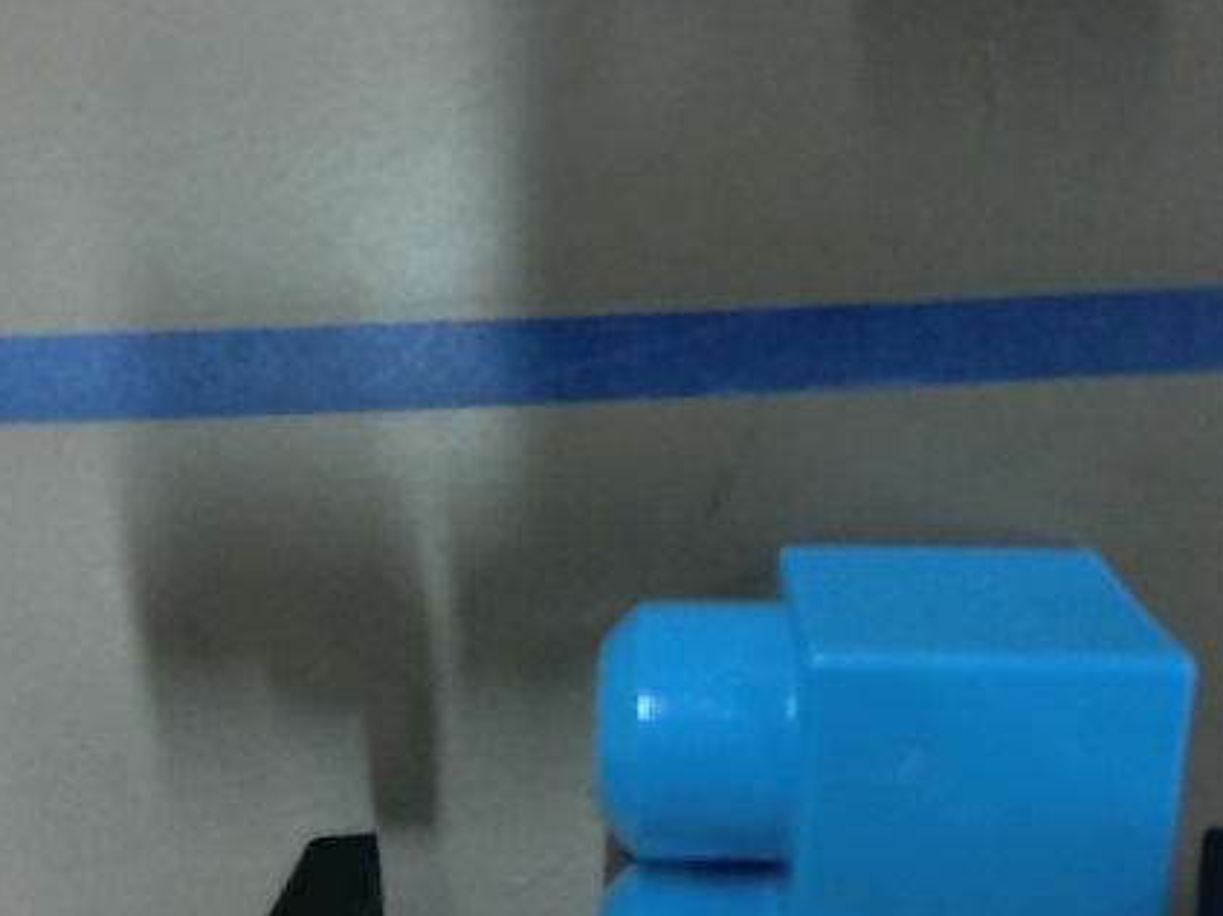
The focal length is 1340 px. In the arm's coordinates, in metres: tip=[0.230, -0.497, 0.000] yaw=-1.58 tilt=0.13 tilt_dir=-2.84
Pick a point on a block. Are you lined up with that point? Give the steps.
Block: at (917, 827)
Going straight down, the gripper lands at: (795, 848)
Gap right in the picture: about 0.008 m
Gap up in the picture: about 0.022 m
Picture right, in the arm's axes = (cos(yaw), sin(yaw)) = (cos(-1.58), sin(-1.58)) = (-0.009, -1.000)
Picture up, in the arm's axes = (-sin(yaw), cos(yaw)) = (1.000, -0.009)
Move = gap right * picture right + gap up * picture up = 0.008 * (-0.009, -1.000) + 0.022 * (1.000, -0.009) = (0.022, -0.008) m
Target = tip + move = (0.230, -0.497) + (0.022, -0.008) = (0.252, -0.505) m
Length of the move = sqrt(0.022^2 + (-0.008)^2) = 0.023 m
Lined up (within 0.02 m)? 0.023 >= 0.02, so no
